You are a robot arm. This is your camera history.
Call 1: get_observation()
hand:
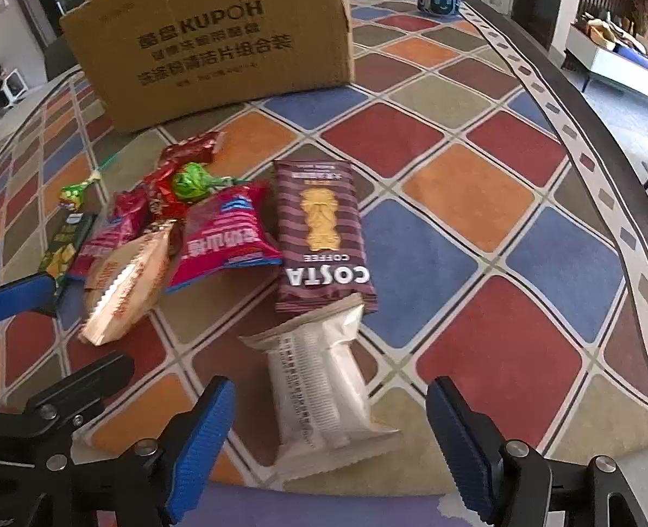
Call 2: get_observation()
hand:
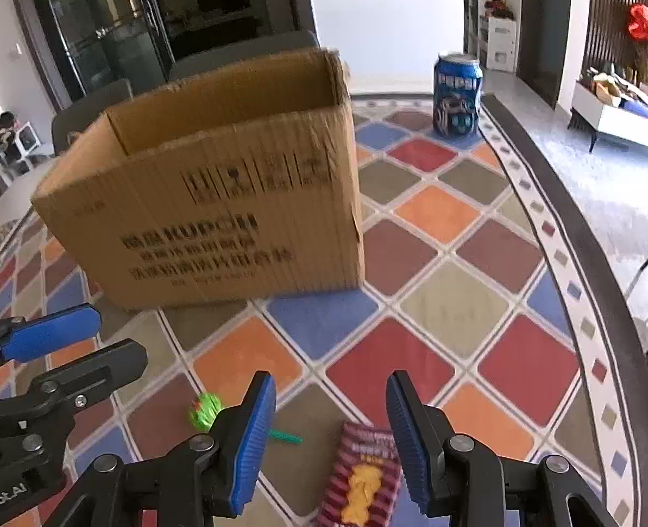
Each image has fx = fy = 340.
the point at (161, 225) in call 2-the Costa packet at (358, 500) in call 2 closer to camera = The Costa packet at (358, 500) in call 2
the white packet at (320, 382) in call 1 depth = 0.109 m
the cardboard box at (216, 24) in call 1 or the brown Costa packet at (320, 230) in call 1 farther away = The cardboard box
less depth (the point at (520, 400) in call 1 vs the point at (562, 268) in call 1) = The point at (520, 400) in call 1
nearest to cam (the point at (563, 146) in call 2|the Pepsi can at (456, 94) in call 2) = The Pepsi can at (456, 94) in call 2
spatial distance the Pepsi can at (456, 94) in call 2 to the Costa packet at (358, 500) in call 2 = 0.419 m
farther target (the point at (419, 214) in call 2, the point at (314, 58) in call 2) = The point at (419, 214) in call 2
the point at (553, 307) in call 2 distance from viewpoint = 0.223 m
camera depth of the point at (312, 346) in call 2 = 0.237 m
